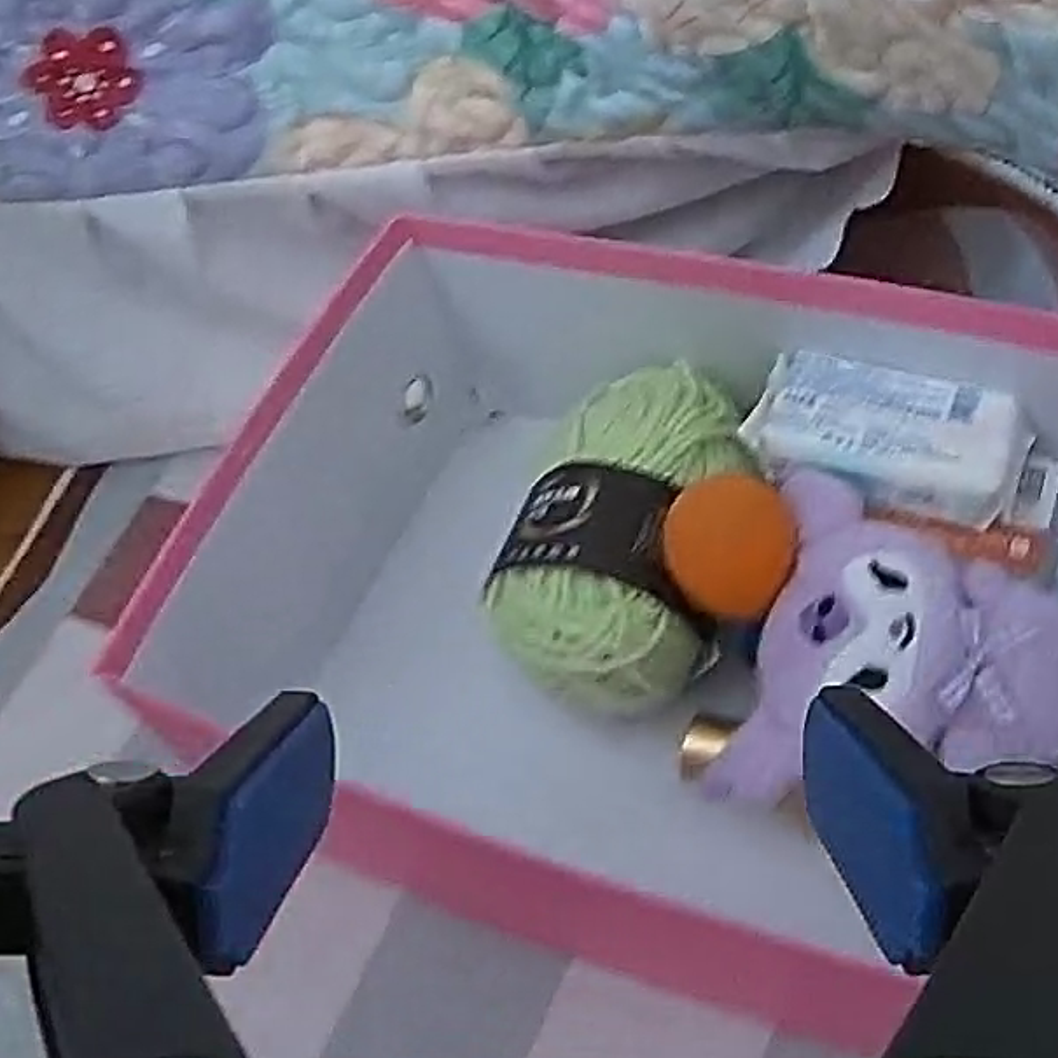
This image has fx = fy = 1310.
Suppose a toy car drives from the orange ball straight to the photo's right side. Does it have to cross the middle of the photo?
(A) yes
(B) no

(B) no

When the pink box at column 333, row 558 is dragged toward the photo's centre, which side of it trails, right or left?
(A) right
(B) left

(B) left

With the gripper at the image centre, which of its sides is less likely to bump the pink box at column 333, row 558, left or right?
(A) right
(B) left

(A) right

